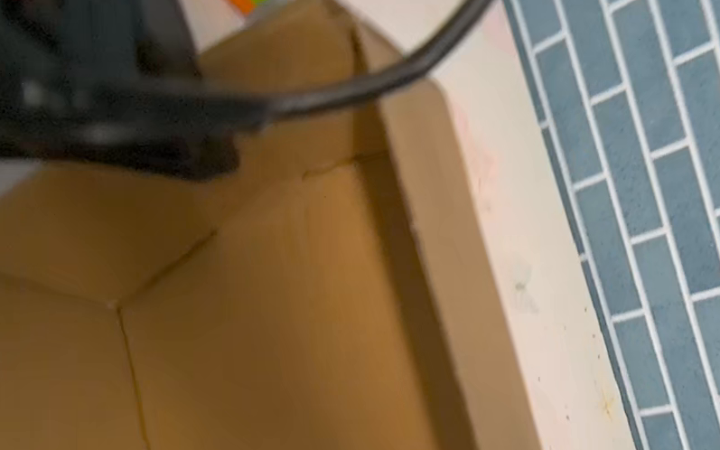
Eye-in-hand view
Prompt: What's the distance to the spot at pixel (549, 238) from the camera position in cm?
Response: 53.0 cm

Prompt: How far back from the lens is the spot at pixel (542, 121) in cm?
Response: 58.4 cm

Prompt: What's the camera's distance to the spot at pixel (710, 202) in cm?
Response: 47.6 cm

Prompt: Tell me how far into the scene the spot at pixel (691, 35) sits, measured from the camera. I need it in cm.
Response: 48.0 cm

Prompt: What is the depth value of the spot at pixel (544, 36) in cm?
Response: 57.6 cm

Prompt: Is it the case that the spot at pixel (23, 58) is closer to the camera than the spot at pixel (641, 251)? True or false?
Response: true

